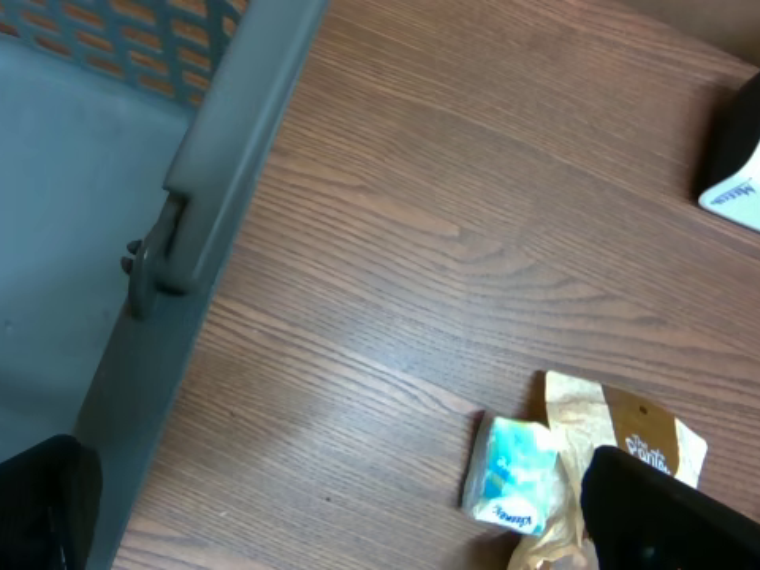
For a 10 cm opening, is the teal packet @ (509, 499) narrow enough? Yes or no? Yes.
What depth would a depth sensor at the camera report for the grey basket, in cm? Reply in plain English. Looks like 34.8 cm.
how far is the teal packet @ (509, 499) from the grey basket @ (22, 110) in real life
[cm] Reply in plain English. That's roughly 42.5 cm.
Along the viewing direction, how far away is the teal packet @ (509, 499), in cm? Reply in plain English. The depth is 34.9 cm.
